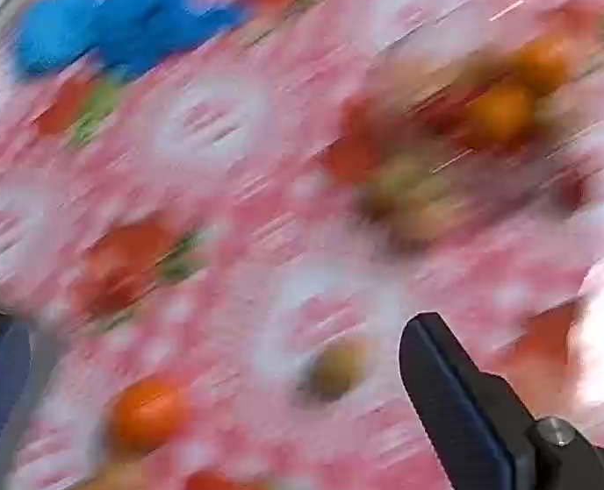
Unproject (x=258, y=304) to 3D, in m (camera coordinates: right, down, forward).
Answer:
(-0.023, 0.033, 0.293)

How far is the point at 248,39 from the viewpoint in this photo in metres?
0.40

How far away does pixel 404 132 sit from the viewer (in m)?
0.30

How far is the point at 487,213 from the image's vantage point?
0.29m

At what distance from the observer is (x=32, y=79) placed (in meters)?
0.44

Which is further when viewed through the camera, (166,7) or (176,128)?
(166,7)

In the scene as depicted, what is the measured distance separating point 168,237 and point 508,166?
21.0cm

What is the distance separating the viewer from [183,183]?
0.34 m

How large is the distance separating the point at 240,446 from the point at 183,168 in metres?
0.19

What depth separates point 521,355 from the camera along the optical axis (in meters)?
0.25

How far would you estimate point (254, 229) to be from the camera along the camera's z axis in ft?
1.04

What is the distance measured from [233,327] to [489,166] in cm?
17.3

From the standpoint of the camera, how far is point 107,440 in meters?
0.27

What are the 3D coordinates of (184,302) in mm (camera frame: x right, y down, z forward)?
(-66, 34, 302)

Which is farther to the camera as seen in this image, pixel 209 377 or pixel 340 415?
pixel 209 377

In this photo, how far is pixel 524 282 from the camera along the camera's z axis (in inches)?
10.53

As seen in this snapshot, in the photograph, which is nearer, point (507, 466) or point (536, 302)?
point (507, 466)

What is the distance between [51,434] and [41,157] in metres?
0.22

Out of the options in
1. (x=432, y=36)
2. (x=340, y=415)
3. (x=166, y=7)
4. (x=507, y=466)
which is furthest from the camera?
(x=166, y=7)

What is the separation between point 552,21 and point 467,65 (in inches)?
4.55

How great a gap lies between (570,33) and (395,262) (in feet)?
0.73

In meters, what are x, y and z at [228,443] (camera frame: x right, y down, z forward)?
(-0.034, 0.100, 0.257)

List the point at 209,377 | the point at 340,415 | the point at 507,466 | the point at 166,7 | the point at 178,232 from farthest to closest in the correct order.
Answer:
the point at 166,7
the point at 178,232
the point at 209,377
the point at 340,415
the point at 507,466
